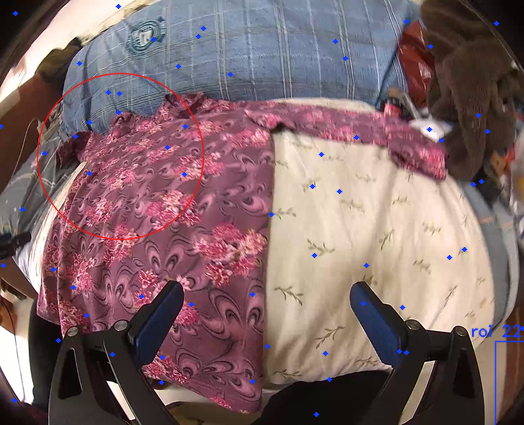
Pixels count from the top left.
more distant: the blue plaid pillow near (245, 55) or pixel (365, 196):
blue plaid pillow near (245, 55)
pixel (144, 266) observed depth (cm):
18
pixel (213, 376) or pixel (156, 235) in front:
pixel (213, 376)
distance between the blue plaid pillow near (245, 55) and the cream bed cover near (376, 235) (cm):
46
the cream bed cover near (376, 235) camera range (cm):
17
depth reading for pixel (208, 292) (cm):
16
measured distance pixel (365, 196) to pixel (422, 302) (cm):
12
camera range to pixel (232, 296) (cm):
16
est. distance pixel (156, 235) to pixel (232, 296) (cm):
11
